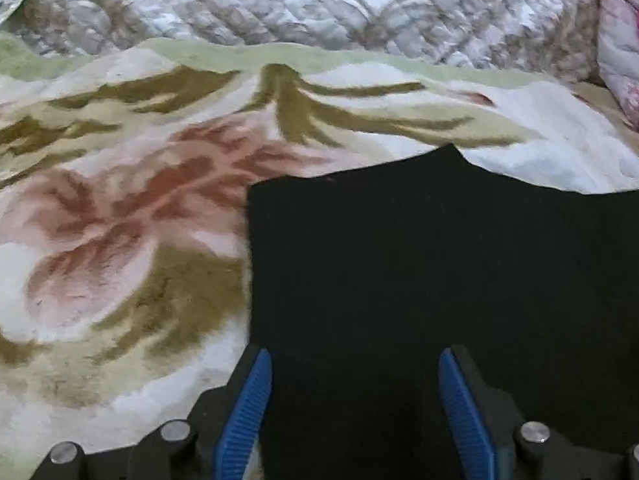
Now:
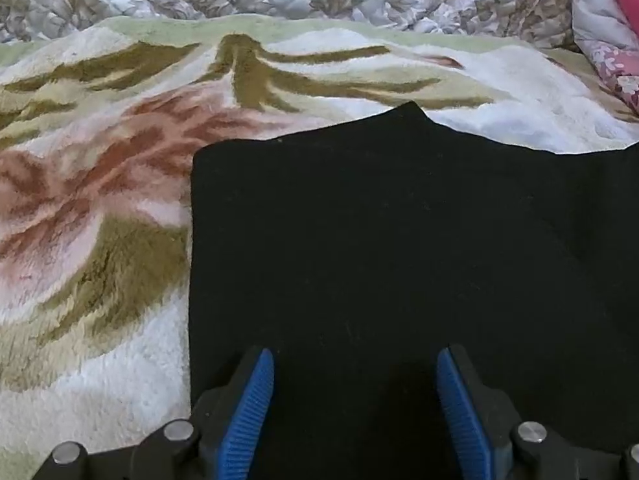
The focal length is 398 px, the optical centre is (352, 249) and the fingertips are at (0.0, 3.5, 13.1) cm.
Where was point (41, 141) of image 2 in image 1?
[87, 160]
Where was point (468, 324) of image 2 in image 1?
[489, 348]
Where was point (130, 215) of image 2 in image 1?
[186, 244]
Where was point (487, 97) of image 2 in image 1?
[518, 136]
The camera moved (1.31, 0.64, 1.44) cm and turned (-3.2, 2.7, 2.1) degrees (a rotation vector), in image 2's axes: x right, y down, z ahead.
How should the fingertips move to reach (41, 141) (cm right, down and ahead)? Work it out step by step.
Match in image 1: (87, 160)
Lens distortion: too large to triangulate
Depth: about 20.2 cm
Right of the camera: about -21.1 cm
Down from the camera: about -7.3 cm
From the fingertips = (right, down, depth) - fingertips = (-21.1, -7.3, 20.2) - (0.0, 3.5, 13.1) = (-21.1, -10.8, 7.1) cm
If I closed now, would that point be between the fingertips? no
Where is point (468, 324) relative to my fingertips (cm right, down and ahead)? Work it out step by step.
Match in image 1: (489, 348)
Lens distortion: too large to triangulate
Depth: about 13.8 cm
Right of the camera: about 4.2 cm
Down from the camera: about 2.7 cm
From the fingertips = (right, down, depth) - fingertips = (4.2, 2.7, 13.8) - (0.0, 3.5, 13.1) = (4.2, -0.8, 0.7) cm
If I closed now, would that point be between the fingertips? maybe
